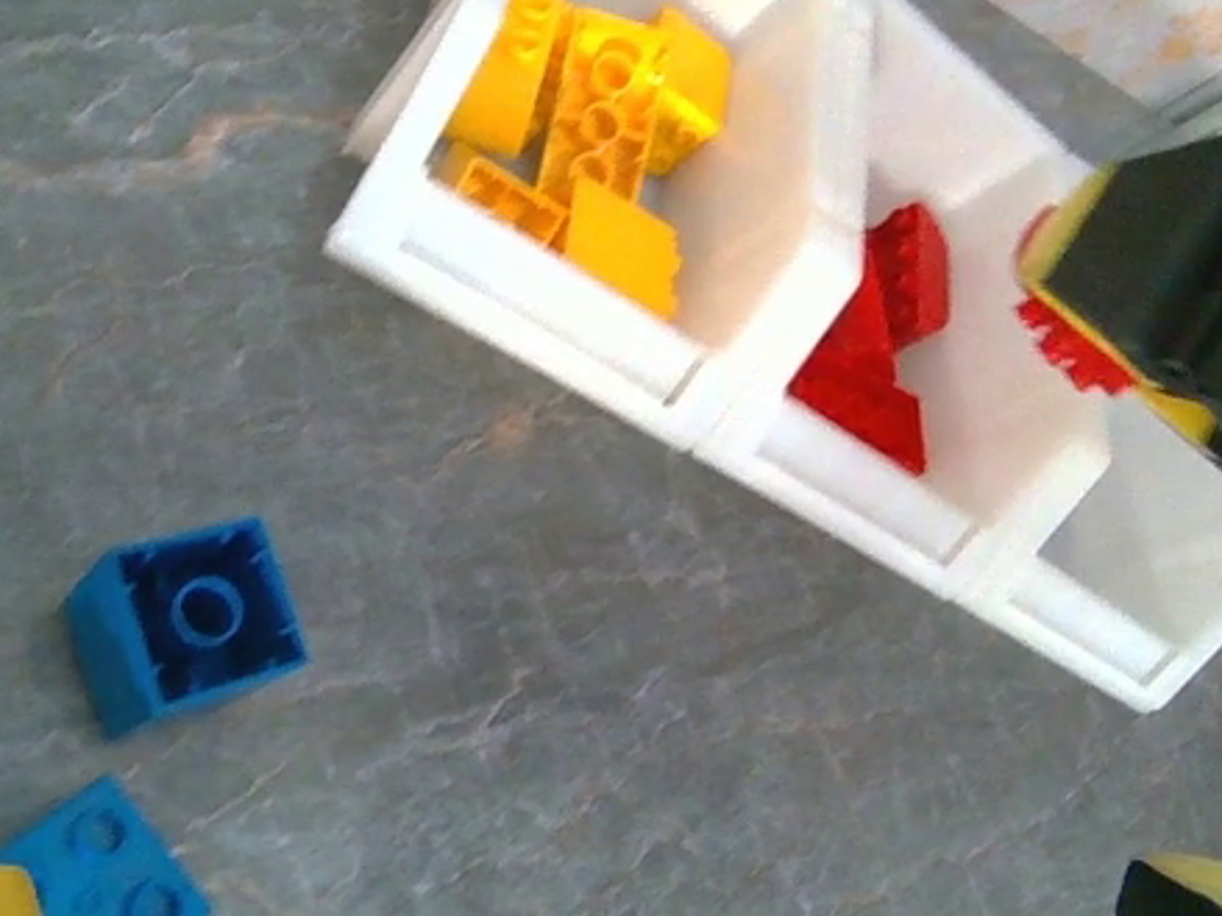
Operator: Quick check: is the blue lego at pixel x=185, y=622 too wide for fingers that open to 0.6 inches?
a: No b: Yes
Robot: b: Yes
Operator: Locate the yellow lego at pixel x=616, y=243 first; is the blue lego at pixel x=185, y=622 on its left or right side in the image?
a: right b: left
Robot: b: left
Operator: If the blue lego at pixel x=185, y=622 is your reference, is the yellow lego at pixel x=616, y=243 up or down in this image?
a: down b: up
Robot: b: up
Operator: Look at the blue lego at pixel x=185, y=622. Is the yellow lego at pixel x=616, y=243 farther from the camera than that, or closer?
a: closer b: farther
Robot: b: farther
